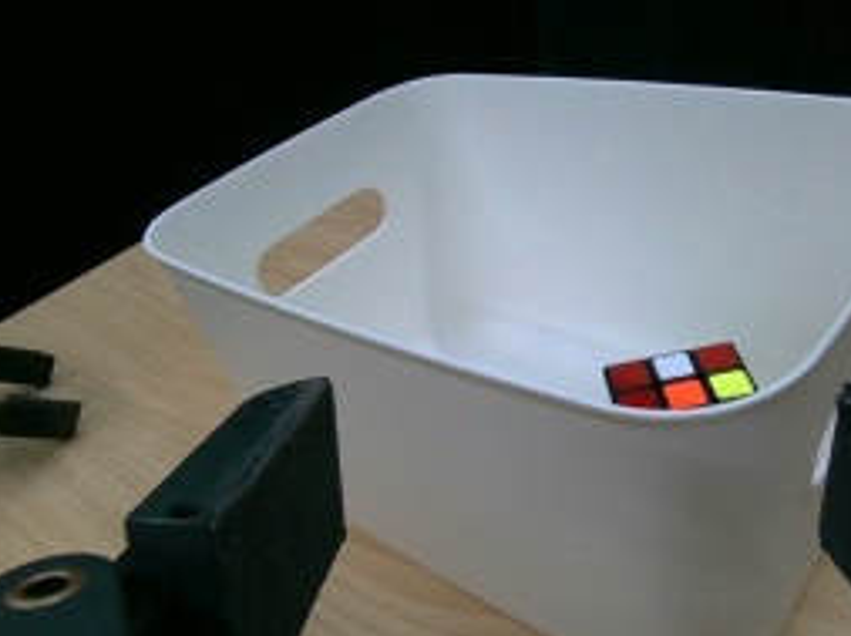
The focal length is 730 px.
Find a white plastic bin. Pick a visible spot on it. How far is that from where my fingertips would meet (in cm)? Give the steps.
Where the fingertips would meet: at (581, 446), depth ≈ 11.2 cm
White plastic bin: at (627, 220), depth ≈ 35.3 cm
Ahead = object depth − fingertip depth = 35.3 − 11.2 = 24.1 cm
Right of the fingertips ≈ 4.1 cm
Down from the fingertips ≈ -9.5 cm
Distance = √(ahead² + right² + down²) = √(24.1² + 4.1² + (-9.5)²) = 26.2 cm
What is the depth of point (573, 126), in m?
0.340
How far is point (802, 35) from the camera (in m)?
1.760
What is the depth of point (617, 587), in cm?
21.6
